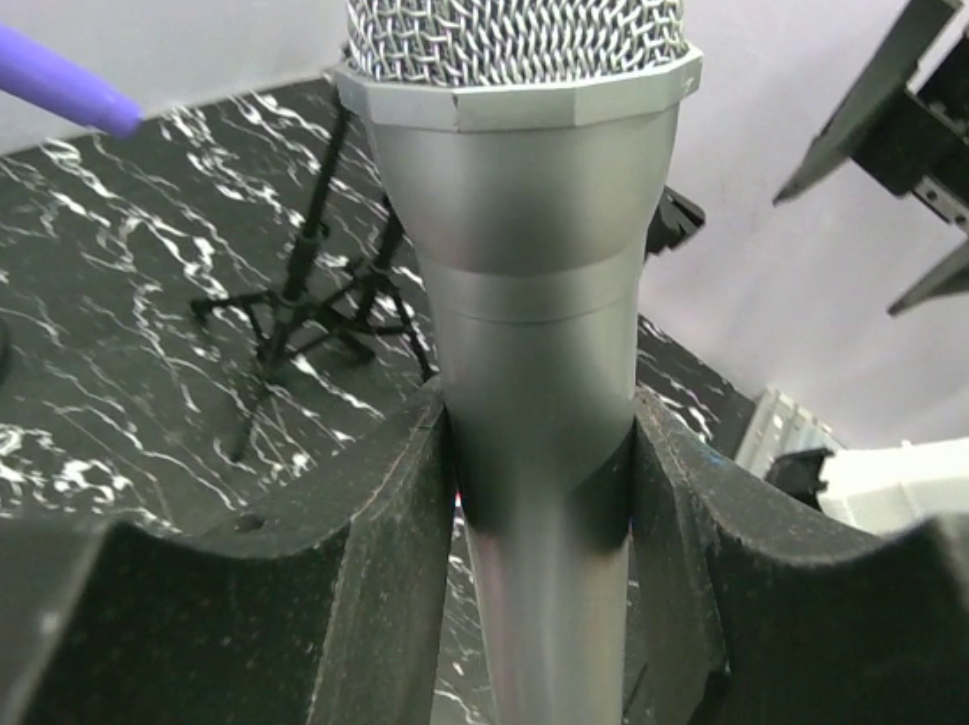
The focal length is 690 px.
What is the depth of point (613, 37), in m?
0.083
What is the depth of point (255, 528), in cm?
7.0
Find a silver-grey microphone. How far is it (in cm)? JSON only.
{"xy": [519, 74], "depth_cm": 8.1}
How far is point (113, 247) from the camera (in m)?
0.618
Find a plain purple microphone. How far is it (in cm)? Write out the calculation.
Location: (37, 74)
Opposite edges: (50, 112), (75, 65)
Size in the image = sqrt((75 - 50)^2 + (112 - 65)^2) = 53 px
True size: about 3.1 cm
Distance from the camera = focal length * true size / size in the image = 690 * 3.1 / 53 = 40.4 cm
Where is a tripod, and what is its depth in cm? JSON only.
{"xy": [292, 304], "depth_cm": 53.2}
